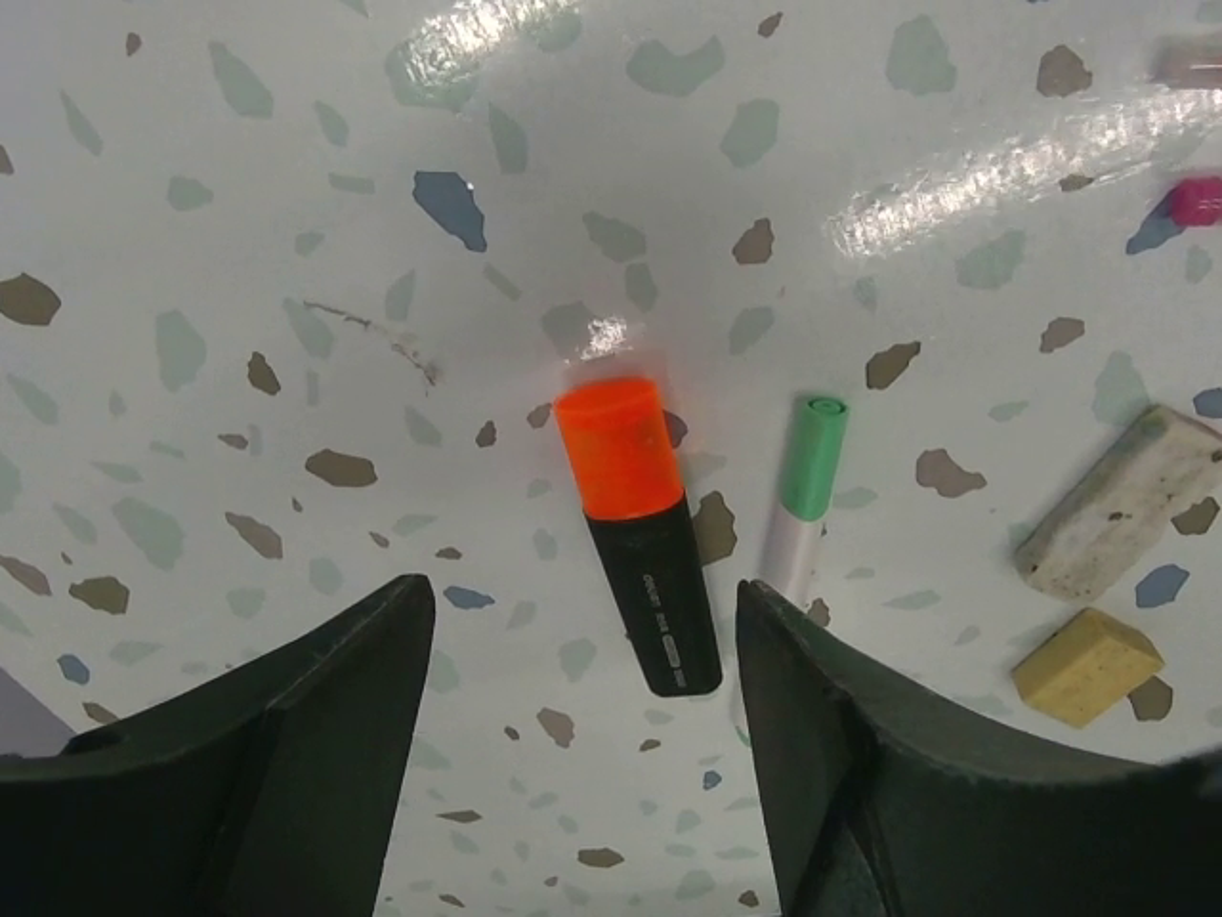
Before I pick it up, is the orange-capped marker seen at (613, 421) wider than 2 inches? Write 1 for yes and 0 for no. 0
